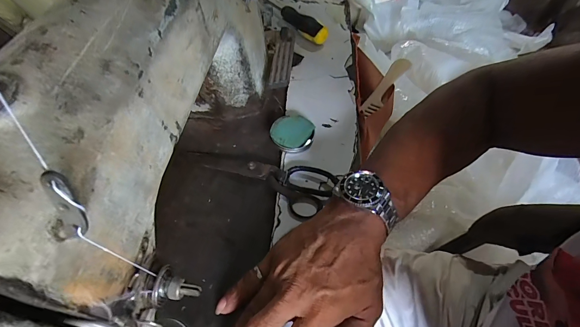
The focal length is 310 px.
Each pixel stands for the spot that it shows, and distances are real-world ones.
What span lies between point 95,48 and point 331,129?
30.4cm

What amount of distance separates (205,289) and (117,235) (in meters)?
0.180

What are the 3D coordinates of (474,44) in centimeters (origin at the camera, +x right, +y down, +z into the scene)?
(76.2, -48.8, 125.9)

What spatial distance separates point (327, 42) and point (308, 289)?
39.9 centimetres

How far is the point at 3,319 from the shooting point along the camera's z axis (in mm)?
87

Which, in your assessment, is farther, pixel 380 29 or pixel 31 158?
pixel 380 29

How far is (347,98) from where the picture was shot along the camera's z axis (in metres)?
0.438

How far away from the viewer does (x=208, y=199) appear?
35.3 cm

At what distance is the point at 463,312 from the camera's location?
451 millimetres

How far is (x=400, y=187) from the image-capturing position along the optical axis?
0.287 meters

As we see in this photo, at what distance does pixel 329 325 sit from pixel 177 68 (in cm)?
21.6

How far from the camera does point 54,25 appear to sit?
0.454 feet

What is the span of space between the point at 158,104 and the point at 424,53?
1174 mm

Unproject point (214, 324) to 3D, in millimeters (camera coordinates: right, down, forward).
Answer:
(-68, 145, 276)

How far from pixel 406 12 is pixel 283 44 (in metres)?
1.314

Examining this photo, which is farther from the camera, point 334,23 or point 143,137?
point 334,23

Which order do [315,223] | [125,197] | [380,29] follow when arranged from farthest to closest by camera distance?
[380,29] > [315,223] > [125,197]

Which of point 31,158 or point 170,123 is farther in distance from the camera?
point 170,123

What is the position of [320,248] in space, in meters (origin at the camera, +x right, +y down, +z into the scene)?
(0.026, 0.072, 0.261)

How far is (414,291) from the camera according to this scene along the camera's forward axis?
472mm

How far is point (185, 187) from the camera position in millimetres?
360

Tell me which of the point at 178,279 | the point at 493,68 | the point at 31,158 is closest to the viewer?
the point at 31,158

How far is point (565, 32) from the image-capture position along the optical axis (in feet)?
5.342
